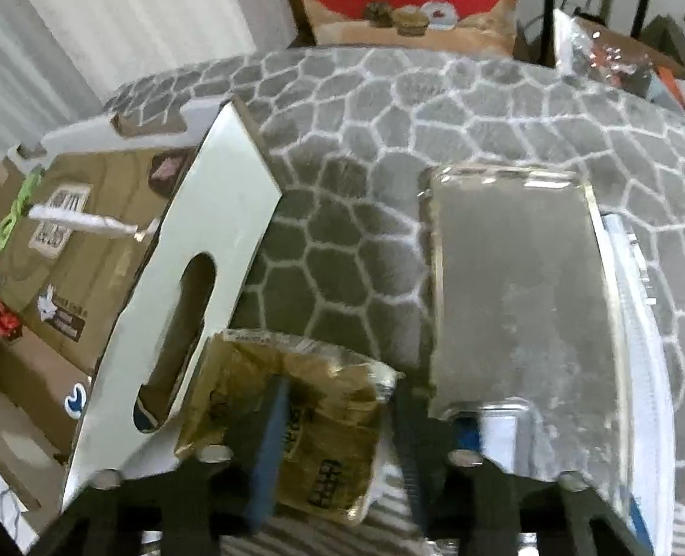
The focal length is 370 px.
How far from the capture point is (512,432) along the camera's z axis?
114 mm

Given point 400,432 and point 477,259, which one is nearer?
point 400,432

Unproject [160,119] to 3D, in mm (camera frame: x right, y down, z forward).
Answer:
(-138, -123, 241)

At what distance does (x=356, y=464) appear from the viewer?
0.103 metres

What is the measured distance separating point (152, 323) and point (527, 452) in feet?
0.445

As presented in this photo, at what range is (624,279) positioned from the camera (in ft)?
0.419

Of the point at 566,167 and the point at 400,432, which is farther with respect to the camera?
the point at 566,167

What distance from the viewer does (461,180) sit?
0.534 ft

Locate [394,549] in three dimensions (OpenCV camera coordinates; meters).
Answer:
(0.019, 0.096, 0.105)

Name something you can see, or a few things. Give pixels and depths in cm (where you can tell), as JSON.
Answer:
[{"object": "grey honeycomb cover", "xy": [467, 121], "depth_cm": 17.7}, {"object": "clear plastic tray", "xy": [521, 301]}]

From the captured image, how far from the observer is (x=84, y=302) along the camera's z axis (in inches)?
4.25

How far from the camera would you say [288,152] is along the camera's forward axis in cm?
19.1

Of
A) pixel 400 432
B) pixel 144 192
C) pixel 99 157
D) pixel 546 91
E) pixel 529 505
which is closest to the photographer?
pixel 529 505

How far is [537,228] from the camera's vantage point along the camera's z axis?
0.145 metres

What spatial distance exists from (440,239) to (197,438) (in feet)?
0.406

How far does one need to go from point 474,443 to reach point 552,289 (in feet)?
0.224

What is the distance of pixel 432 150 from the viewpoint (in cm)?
17.3

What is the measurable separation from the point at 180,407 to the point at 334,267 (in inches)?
3.35
